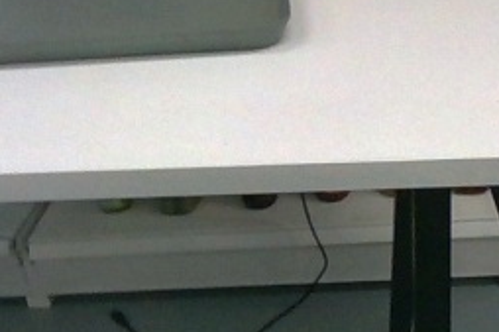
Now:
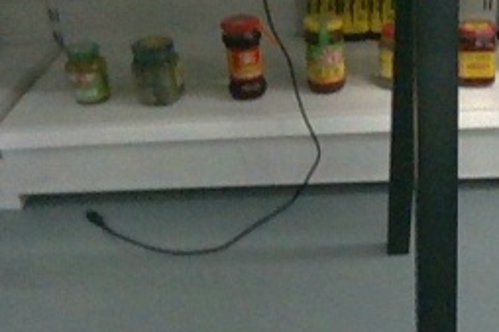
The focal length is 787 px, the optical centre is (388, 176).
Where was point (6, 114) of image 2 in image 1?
[37, 224]
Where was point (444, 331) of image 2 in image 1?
out of view
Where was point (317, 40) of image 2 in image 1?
hidden
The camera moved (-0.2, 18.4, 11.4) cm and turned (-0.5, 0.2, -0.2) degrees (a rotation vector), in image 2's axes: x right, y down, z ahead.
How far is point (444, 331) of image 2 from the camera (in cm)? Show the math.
Same point in image 1: out of view, so can't triangulate
Depth by eye ≈ 73.3 cm
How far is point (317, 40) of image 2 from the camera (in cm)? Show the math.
Same point in image 1: hidden, so can't triangulate
Depth by eye ≈ 137.3 cm
